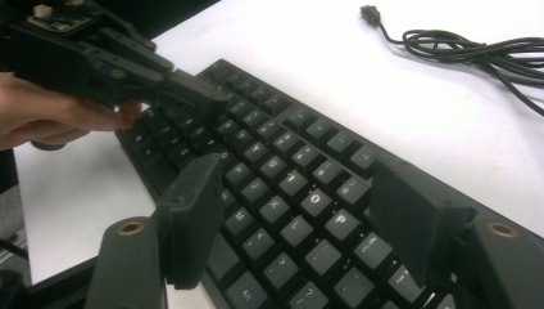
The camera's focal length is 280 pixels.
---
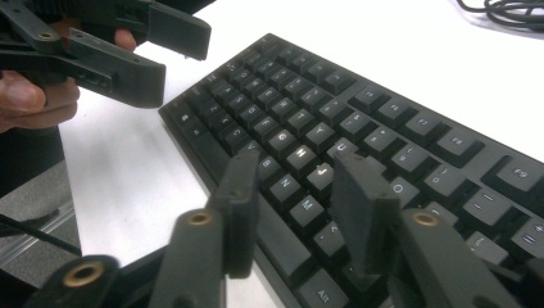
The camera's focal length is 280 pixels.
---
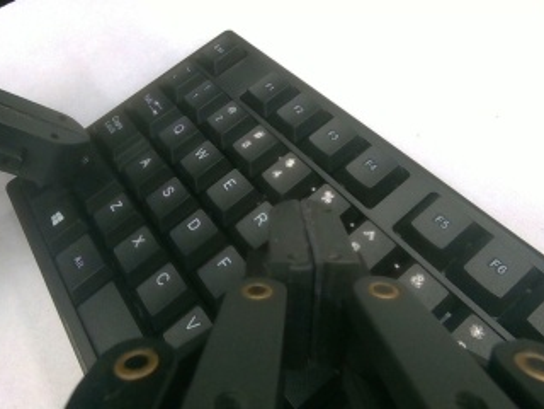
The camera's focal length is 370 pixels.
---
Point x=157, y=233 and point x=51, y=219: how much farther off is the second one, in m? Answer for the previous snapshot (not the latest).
Just about 0.959 metres.

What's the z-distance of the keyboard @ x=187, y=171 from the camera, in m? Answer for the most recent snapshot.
It's about 0.140 metres away.

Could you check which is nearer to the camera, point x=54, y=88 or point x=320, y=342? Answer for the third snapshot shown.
Point x=320, y=342, by the look of it.

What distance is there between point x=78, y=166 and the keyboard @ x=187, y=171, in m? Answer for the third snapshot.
Around 0.050 metres.

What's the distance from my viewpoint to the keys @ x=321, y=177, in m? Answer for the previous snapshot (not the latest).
About 0.150 metres from the camera.

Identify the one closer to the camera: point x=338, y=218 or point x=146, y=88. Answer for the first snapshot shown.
Point x=338, y=218 sits closer.

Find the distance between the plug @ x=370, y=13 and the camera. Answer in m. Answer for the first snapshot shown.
It's about 0.300 metres away.

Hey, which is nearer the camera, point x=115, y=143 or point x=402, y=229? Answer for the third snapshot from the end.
Going with point x=402, y=229.

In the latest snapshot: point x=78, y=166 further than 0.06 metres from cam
Yes.

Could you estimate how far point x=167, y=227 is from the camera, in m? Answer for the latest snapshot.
Maybe 0.131 metres.

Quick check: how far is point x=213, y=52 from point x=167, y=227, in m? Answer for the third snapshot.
Best guess: 0.090 metres.

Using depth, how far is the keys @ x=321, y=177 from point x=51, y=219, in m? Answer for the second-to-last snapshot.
Around 1.386 metres, point to point.

